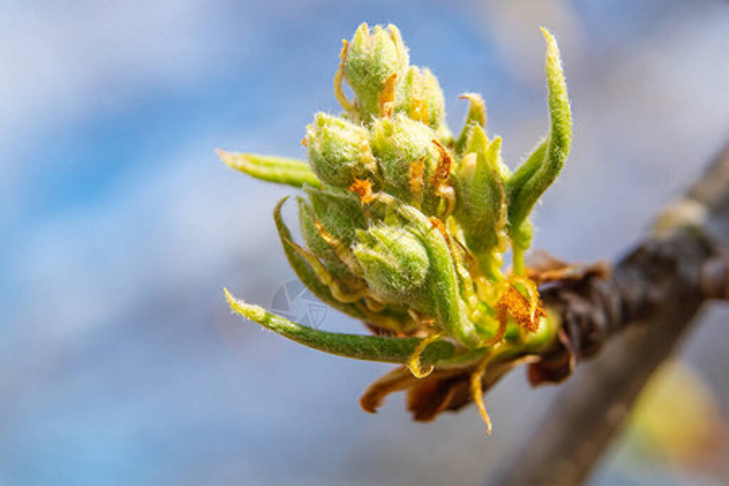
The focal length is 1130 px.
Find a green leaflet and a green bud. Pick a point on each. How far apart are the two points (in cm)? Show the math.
Green leaflet: pixel (345, 341), depth ≈ 7.3 cm
Green bud: pixel (483, 201), depth ≈ 7.5 cm
Gap in the image plane ≈ 1.3 cm
Depth gap = 7.5 - 7.3 = 0.2 cm
Total distance = √(gap in the image plane² + depth gap²) = √(1.3² + 0.2²) = 1.3 cm
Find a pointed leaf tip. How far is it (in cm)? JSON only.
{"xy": [271, 169], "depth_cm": 8.5}
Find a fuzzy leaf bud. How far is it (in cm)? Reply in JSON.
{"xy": [392, 261], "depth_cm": 7.2}
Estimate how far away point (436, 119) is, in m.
0.08
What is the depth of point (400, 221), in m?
0.07
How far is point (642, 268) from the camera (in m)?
0.10
